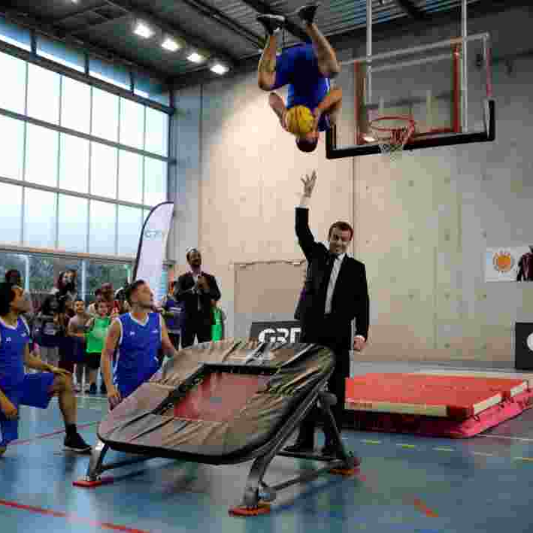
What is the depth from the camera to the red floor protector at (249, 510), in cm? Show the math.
Opposite edges: (229, 512), (270, 507)
Actual size across the view ~ 21.7 cm
Size in pixels = sqrt((270 - 229)**2 + (512 - 507)**2) = 41 px
Focal length ~ 650 px
Distance = focal length * actual size / size in pixels = 650 * 21.7 / 41 = 344.0 cm
